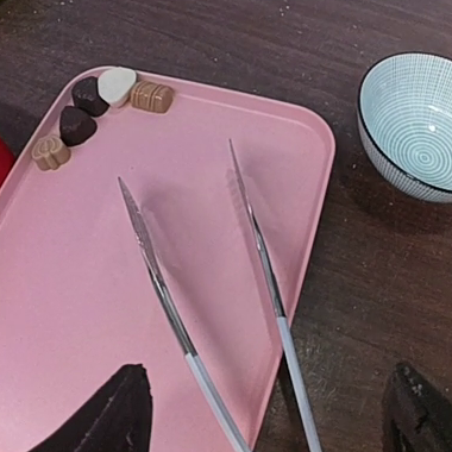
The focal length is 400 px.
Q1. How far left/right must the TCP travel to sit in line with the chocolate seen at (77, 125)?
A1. left 136 mm

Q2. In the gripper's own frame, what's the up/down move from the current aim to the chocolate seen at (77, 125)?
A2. up 6 mm

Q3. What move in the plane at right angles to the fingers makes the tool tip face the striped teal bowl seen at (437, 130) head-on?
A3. right 128 mm and up 3 mm

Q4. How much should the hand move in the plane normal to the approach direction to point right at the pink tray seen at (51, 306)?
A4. left 134 mm and down 82 mm

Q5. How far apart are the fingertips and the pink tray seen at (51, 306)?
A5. 190 mm

